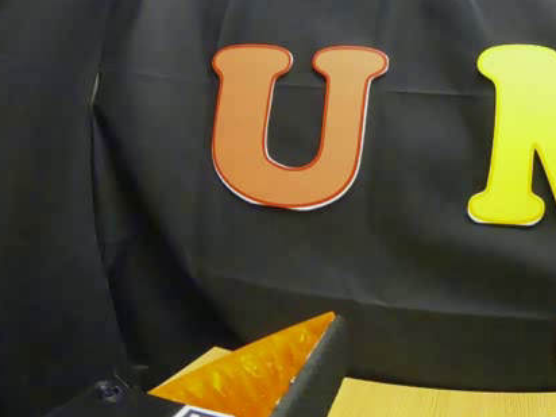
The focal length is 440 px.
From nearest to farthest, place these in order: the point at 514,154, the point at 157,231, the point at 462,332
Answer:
the point at 514,154 < the point at 462,332 < the point at 157,231

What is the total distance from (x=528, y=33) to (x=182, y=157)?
0.61m

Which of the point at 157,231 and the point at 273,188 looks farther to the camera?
the point at 157,231

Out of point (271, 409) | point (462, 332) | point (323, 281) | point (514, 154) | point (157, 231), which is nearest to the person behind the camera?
point (271, 409)

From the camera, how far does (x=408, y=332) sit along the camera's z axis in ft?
2.04

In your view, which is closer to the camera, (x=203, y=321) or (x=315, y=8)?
(x=315, y=8)

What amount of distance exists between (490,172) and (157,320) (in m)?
0.69

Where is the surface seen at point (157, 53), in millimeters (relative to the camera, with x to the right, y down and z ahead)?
(-247, -301, 743)

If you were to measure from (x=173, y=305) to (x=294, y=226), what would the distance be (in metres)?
0.32

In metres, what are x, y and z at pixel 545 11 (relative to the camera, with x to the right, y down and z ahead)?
(0.364, -0.325, 0.469)

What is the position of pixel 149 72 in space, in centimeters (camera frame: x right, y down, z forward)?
(-25.7, -26.2, 74.8)

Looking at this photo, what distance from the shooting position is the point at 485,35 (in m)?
0.52

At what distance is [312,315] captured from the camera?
2.255 ft

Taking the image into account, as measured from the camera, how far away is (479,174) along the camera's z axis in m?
0.55

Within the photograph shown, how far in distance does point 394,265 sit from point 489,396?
0.29 metres

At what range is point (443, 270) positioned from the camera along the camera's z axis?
0.58m

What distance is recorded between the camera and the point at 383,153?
61.0cm

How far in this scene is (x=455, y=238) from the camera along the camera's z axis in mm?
568

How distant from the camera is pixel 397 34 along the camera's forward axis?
0.58 meters

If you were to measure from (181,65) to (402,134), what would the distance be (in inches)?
16.77

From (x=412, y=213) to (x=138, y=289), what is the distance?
0.56 m

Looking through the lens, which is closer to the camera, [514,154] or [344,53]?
[514,154]

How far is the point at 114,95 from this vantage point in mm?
772
